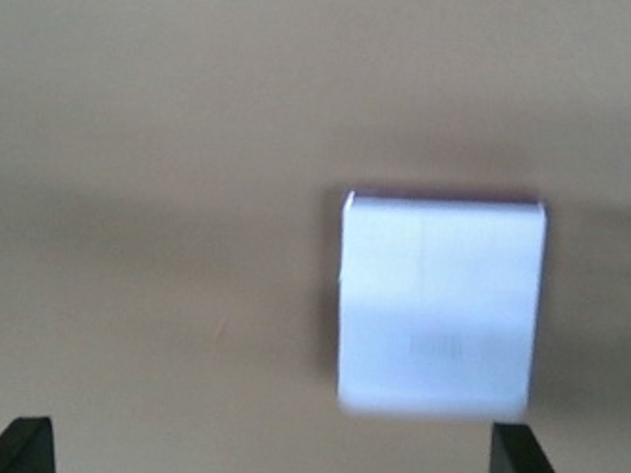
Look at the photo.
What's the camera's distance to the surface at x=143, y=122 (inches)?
11.7 inches
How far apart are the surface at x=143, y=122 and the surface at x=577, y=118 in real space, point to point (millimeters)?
169 millimeters
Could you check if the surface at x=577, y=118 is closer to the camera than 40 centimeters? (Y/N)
Y
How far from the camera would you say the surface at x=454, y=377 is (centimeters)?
30.6 centimeters
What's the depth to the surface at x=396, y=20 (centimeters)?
27.1 centimeters
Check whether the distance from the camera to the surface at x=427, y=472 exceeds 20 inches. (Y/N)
N
